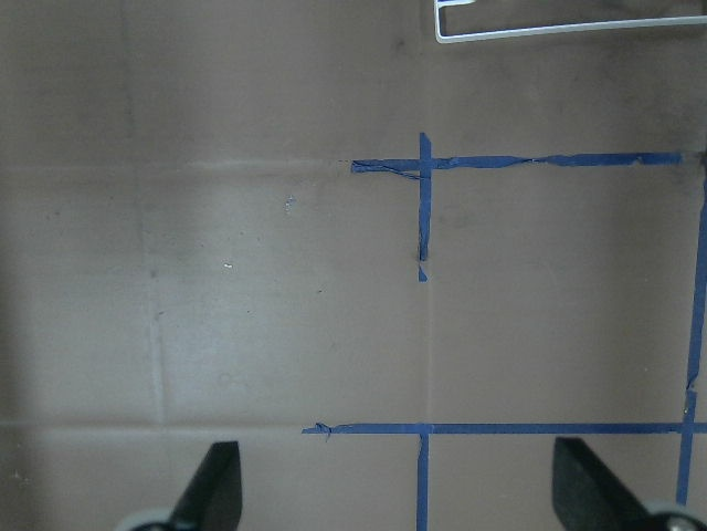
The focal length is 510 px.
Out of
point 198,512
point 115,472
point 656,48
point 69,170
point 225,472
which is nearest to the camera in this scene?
point 198,512

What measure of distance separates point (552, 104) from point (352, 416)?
326 mm

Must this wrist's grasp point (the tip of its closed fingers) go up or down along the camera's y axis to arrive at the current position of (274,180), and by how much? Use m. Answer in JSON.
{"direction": "up", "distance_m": 0.132}

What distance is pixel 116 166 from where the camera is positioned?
0.45m

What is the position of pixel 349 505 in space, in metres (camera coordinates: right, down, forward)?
(-0.006, 0.230, 0.494)

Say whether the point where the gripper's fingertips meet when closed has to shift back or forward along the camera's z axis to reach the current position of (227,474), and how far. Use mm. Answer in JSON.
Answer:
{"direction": "back", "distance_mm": 30}

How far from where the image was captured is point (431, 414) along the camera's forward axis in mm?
476

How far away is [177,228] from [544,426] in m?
0.38

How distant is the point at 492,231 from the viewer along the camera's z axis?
1.470ft

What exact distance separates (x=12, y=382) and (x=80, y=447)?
0.292 ft

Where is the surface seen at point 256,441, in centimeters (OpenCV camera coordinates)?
(-9.4, 16.7, 48.8)

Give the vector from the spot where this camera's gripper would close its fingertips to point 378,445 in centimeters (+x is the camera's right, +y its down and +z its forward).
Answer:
(0.9, 11.1, 32.3)

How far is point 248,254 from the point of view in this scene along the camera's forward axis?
18.12 inches

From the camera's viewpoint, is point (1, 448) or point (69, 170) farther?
point (1, 448)

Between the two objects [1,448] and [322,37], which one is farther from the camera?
[1,448]

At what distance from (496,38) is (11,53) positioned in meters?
0.41

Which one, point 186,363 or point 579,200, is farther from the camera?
point 186,363

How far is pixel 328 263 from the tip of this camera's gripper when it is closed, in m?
0.31

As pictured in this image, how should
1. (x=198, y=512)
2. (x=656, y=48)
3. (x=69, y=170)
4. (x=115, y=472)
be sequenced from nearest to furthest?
(x=198, y=512) < (x=656, y=48) < (x=69, y=170) < (x=115, y=472)

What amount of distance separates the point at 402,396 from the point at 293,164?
0.761ft

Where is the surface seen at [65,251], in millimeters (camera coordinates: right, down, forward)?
(-264, -13, 467)

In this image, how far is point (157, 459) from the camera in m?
0.49

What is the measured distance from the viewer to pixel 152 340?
0.48 m

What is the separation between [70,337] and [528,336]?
1.385ft

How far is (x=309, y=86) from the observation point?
0.44 meters

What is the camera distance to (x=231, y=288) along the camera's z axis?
0.47 meters

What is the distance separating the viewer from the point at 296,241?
17.98 inches
